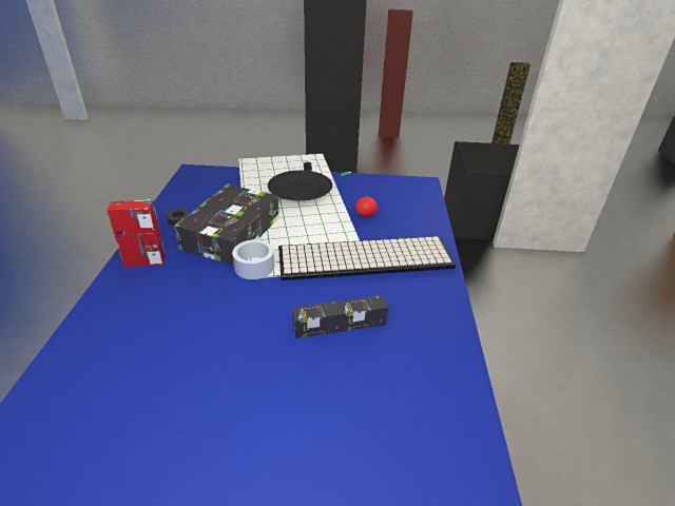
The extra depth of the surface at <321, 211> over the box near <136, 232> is 0.28 m.
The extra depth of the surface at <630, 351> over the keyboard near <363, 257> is 0.78 m.
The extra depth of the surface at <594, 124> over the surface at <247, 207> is 0.87 m.
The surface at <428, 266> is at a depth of 1.15 m.
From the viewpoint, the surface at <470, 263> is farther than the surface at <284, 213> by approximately 1.06 m.
